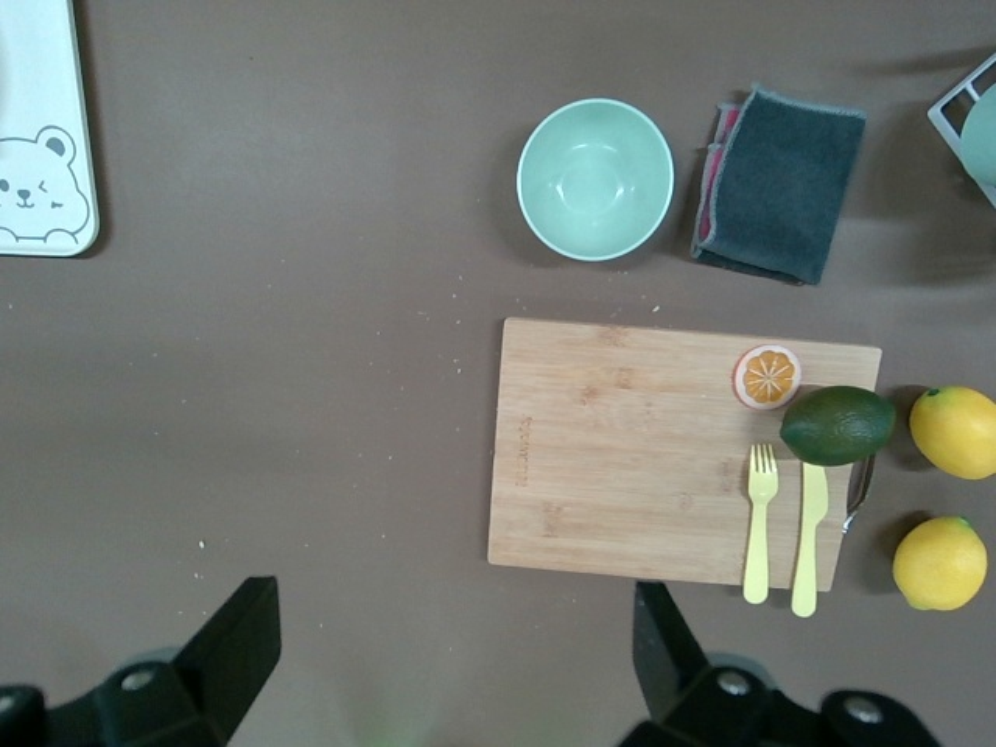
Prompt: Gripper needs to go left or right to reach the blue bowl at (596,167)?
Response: right

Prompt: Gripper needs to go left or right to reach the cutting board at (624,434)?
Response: right

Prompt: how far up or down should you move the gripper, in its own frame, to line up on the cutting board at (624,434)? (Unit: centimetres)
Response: down 3.7

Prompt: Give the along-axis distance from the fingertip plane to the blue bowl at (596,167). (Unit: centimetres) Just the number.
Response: 35.5

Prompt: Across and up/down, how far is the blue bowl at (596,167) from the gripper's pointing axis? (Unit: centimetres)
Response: right 9.2, up 19.2

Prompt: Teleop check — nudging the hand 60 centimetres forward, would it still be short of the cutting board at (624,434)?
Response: no

